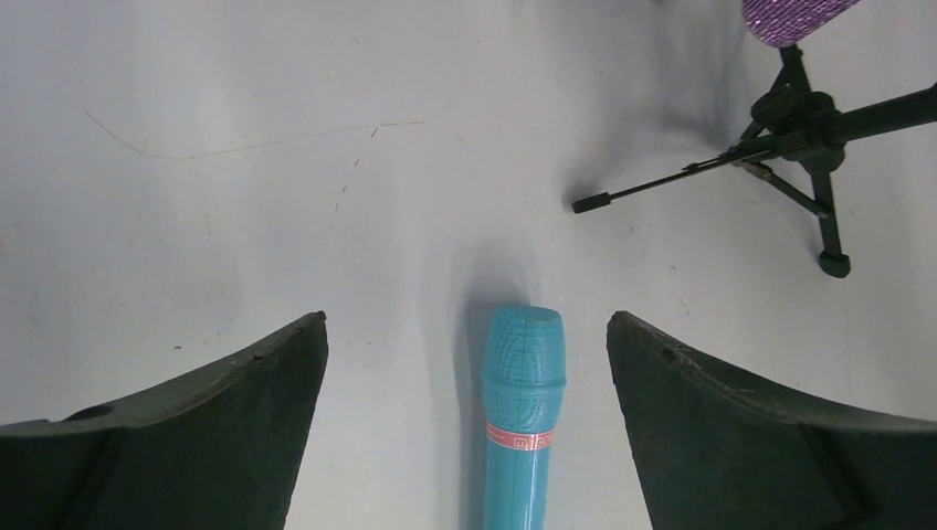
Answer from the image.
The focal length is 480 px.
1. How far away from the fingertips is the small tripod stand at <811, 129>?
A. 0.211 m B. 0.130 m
A.
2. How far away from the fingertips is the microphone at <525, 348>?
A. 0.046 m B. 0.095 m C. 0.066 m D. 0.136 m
B.
